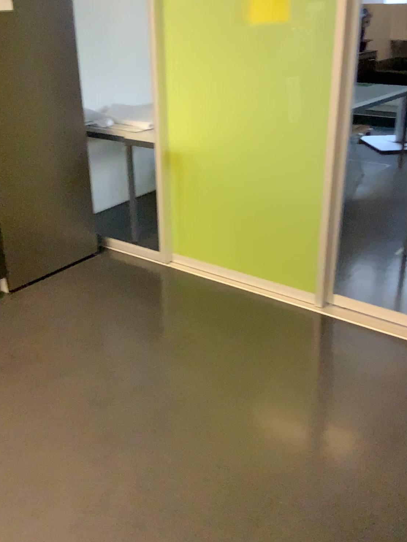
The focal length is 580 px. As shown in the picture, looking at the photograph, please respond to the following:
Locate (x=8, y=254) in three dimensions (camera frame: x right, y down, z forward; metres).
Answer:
(-1.07, -0.09, 3.17)

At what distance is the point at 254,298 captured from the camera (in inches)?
123

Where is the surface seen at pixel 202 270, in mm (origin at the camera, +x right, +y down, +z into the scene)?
(-4, -4, 3397)

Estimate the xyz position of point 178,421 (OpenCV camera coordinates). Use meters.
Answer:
(-0.10, 0.57, 2.24)

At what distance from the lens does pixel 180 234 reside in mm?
3422

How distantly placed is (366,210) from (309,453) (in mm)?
2657

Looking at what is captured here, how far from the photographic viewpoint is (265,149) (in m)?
2.88

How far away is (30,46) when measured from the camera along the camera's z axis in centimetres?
294

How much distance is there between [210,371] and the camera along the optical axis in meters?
2.53

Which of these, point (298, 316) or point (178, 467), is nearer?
point (178, 467)

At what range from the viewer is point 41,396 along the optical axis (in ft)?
7.79

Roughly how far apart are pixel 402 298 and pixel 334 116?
3.50 ft

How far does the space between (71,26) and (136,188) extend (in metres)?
1.07

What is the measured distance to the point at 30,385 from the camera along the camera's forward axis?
244cm

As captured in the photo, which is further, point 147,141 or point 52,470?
point 147,141

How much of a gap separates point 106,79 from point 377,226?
7.45ft

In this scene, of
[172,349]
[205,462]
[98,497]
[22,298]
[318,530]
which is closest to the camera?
[318,530]

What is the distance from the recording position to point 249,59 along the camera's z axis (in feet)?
9.06

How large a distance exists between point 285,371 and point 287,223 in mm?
810

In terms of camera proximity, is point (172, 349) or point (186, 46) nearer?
point (172, 349)

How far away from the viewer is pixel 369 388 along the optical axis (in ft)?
7.88

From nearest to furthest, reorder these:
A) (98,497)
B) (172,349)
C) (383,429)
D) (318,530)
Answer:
(318,530) → (98,497) → (383,429) → (172,349)

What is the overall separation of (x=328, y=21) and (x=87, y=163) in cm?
177
